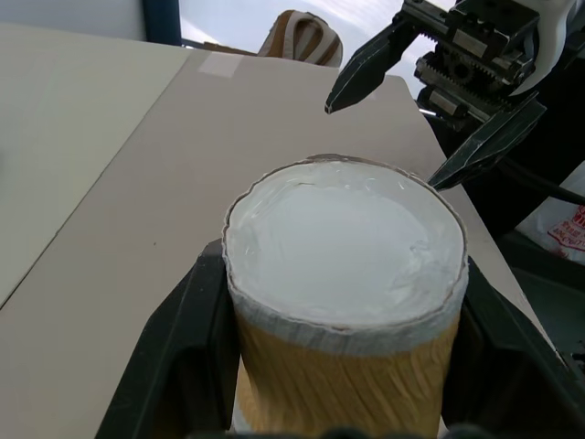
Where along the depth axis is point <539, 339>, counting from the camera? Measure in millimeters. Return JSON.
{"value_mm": 60}
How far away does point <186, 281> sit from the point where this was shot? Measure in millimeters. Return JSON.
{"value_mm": 74}
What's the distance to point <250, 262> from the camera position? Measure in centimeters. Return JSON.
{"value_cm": 6.9}
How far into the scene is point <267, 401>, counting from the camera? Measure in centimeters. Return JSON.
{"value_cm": 7.2}
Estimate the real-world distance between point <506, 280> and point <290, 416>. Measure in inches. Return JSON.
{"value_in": 10.9}
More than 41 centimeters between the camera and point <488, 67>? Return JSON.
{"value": false}
